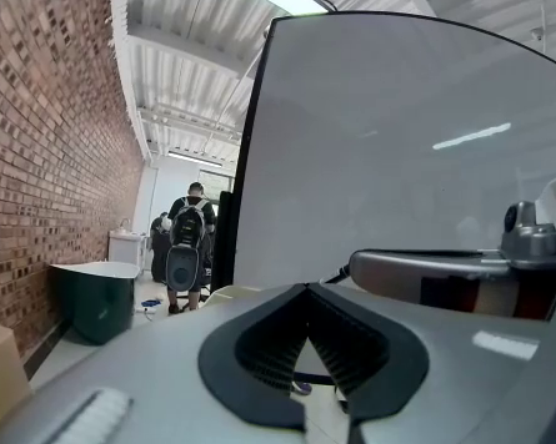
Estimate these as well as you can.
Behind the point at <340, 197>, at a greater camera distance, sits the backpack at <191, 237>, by 59.3 inches.
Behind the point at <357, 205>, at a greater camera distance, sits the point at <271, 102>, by 2.6 inches.
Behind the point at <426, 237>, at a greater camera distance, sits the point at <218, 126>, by 104.2 inches.
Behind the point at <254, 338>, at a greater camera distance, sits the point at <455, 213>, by 6.5 inches.
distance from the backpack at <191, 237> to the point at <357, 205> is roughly 71.1 inches
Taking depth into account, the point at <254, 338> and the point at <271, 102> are 16.0 inches apart.
